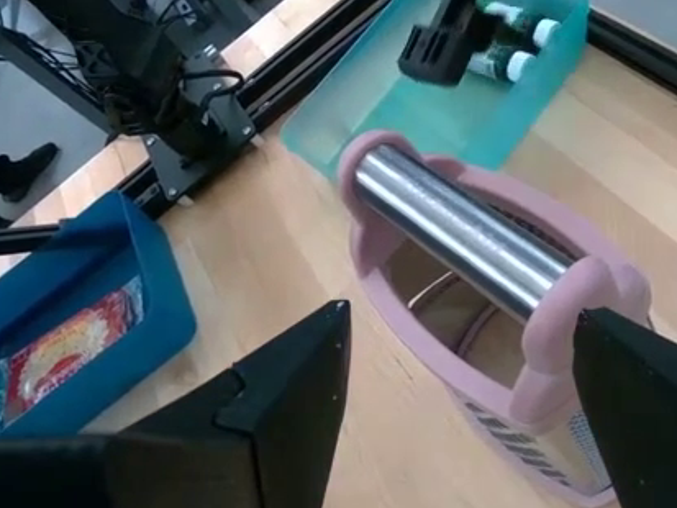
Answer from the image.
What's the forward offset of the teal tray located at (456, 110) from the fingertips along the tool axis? Something like 0.431 meters.
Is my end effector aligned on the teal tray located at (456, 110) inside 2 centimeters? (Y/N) N
